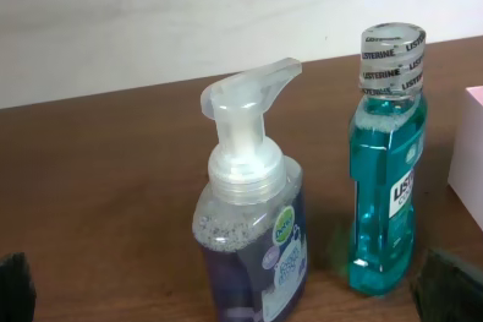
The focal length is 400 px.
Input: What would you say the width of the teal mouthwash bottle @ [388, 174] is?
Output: 3.7 centimeters
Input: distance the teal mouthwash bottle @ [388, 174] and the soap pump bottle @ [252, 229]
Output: 7.8 centimeters
